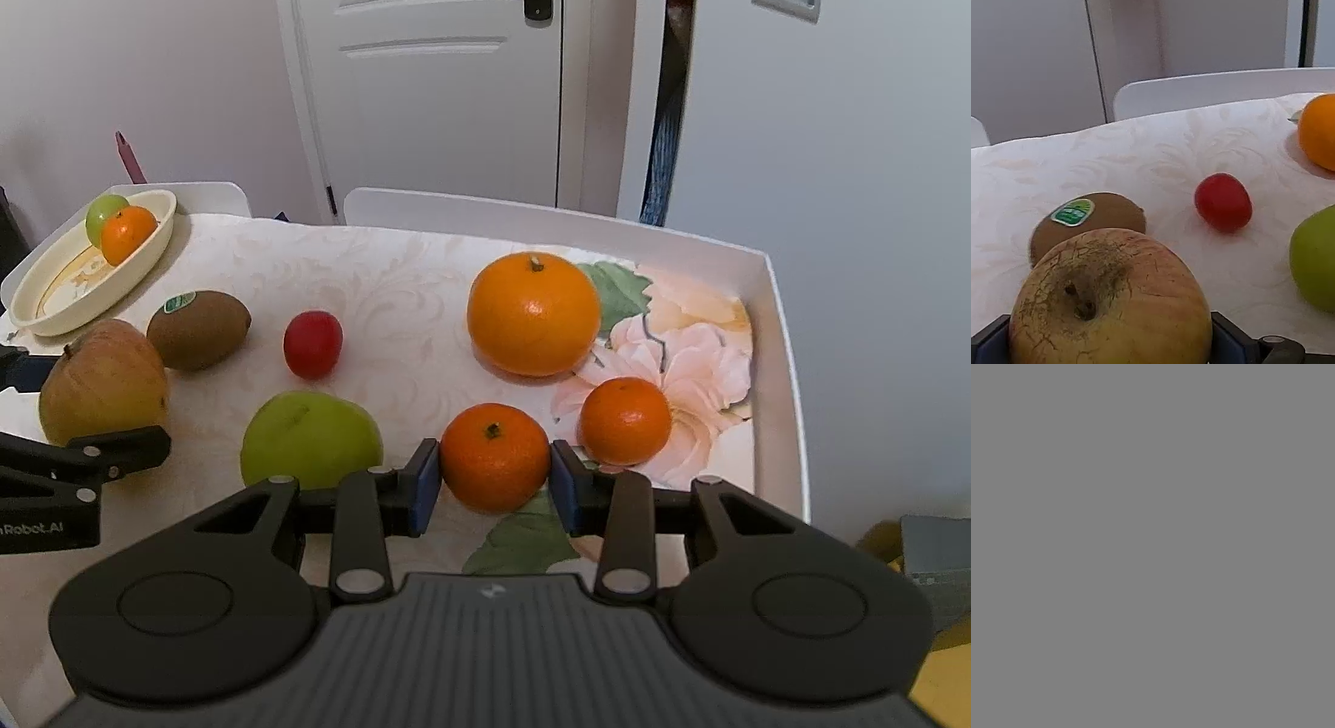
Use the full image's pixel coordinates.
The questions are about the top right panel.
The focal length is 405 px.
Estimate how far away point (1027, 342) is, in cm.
11.9
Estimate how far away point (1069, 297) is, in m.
0.123
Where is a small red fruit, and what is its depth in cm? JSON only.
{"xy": [1223, 202], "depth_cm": 21.2}
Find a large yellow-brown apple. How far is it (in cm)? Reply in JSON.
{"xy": [1111, 331], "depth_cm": 10.9}
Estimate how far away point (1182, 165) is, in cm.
27.0
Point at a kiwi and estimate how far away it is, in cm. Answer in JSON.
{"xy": [1089, 215], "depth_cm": 19.3}
